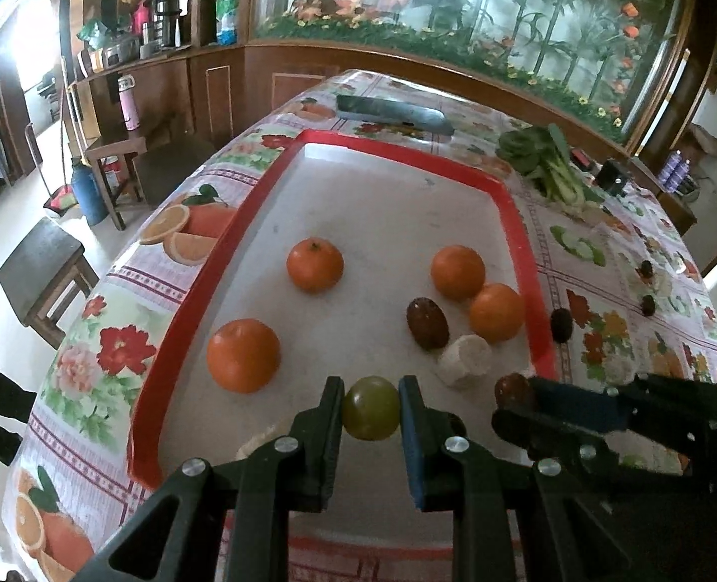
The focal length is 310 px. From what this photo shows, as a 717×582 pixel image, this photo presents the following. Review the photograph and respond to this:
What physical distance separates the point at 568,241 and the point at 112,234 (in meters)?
1.657

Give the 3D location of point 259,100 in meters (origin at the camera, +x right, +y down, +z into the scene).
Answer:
(-0.440, -0.840, 1.116)

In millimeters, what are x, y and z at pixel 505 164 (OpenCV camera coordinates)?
(196, -173, 357)

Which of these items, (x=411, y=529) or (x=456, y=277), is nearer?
(x=411, y=529)

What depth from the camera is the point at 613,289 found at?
0.805ft

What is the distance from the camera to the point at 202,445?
0.395 feet

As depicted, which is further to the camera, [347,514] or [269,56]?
[269,56]

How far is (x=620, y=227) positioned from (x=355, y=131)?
1.377ft

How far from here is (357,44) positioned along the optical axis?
91.8 cm

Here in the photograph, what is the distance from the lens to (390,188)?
0.264 metres

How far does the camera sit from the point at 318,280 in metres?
0.172

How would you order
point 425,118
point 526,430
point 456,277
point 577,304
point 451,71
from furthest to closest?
point 451,71, point 425,118, point 577,304, point 456,277, point 526,430

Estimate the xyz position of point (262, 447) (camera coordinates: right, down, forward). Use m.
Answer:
(-0.027, 0.043, 0.074)

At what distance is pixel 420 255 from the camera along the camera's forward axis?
0.219 m

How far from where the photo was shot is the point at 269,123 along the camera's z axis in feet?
1.017

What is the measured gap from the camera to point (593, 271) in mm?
255

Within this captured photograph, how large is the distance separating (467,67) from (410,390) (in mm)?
1306

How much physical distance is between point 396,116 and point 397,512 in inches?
16.54

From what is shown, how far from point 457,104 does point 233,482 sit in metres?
0.609

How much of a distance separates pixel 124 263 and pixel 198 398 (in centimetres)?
11.8

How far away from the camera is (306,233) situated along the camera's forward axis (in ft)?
0.704

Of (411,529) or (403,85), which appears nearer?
(411,529)

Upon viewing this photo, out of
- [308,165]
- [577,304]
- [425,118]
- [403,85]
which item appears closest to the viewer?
[577,304]
